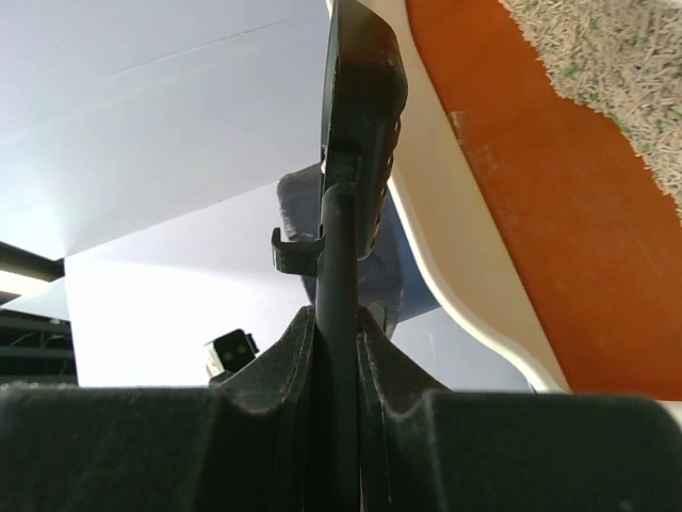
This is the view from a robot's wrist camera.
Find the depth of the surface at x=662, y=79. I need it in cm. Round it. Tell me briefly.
About 22 cm.
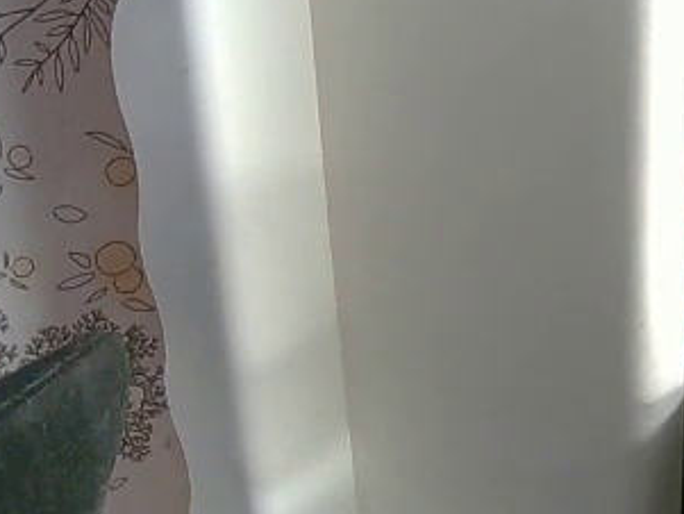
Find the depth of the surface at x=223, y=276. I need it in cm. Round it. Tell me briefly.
About 13 cm.
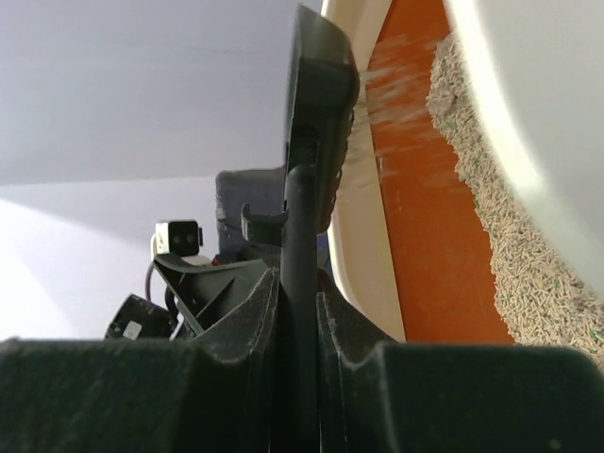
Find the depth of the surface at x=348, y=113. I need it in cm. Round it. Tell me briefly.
About 15 cm.
